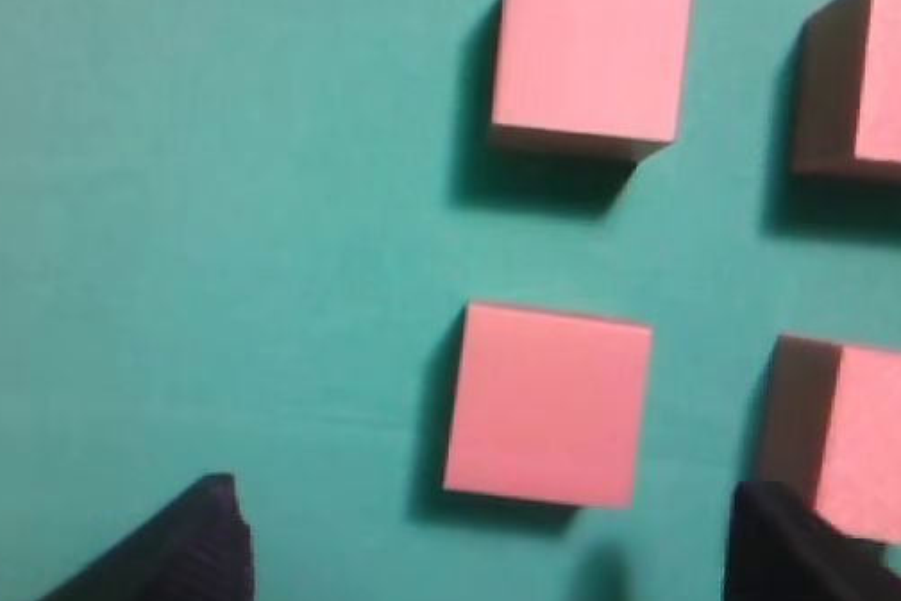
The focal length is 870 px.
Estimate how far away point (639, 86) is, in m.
0.139
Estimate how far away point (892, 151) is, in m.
0.141
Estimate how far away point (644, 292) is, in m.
0.167
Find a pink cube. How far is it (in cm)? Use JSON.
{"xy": [553, 385], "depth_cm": 13.8}
